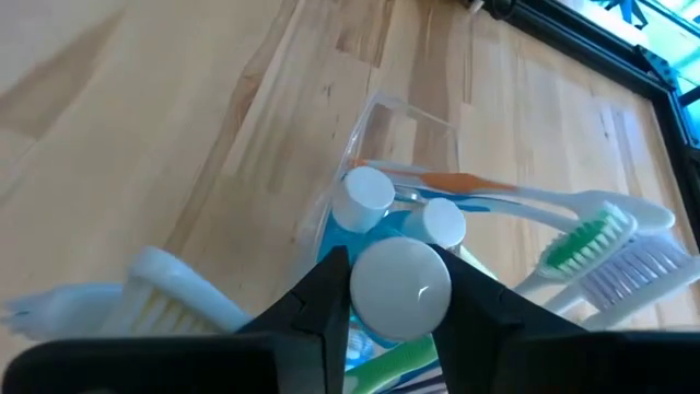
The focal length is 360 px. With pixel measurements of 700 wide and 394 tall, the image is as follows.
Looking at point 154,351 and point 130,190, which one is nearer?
point 154,351

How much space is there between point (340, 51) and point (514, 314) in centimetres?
29.4

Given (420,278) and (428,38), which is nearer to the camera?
(420,278)

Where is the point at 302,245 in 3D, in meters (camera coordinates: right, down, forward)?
(-0.036, 0.032, 0.228)

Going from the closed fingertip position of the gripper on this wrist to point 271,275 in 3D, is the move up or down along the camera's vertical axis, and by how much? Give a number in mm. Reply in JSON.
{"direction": "down", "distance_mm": 29}

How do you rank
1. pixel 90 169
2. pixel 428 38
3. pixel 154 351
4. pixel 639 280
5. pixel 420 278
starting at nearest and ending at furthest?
1. pixel 154 351
2. pixel 420 278
3. pixel 639 280
4. pixel 90 169
5. pixel 428 38

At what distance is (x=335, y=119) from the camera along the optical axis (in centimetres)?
28.0

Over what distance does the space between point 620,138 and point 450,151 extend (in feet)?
0.883

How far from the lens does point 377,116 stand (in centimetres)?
29.8

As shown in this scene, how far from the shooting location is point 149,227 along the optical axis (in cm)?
19.9

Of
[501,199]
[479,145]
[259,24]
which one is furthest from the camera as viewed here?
[479,145]

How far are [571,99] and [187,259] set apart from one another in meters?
0.448

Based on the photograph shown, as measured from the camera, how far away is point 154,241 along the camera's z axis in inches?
7.76

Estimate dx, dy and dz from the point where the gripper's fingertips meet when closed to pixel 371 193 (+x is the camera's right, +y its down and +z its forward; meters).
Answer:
(-0.006, -0.020, 0.004)

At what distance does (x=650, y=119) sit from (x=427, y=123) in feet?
1.226

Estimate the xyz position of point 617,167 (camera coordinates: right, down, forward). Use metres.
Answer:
(0.298, -0.033, 0.401)

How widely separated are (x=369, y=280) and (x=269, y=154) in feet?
0.612

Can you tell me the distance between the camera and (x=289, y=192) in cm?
24.0

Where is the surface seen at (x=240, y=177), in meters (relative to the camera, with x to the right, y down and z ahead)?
(-0.077, -0.012, 0.231)

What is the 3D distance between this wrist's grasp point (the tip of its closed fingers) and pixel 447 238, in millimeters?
51

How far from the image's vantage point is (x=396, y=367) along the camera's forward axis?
0.437 feet

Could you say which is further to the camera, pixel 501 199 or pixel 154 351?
pixel 501 199

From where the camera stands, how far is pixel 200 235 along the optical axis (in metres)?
0.207

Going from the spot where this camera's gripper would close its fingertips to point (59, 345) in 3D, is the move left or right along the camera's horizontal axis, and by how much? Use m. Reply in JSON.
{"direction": "left", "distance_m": 0.040}

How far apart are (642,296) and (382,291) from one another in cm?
7.8

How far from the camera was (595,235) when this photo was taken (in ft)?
0.333

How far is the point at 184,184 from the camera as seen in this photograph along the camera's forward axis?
216 mm
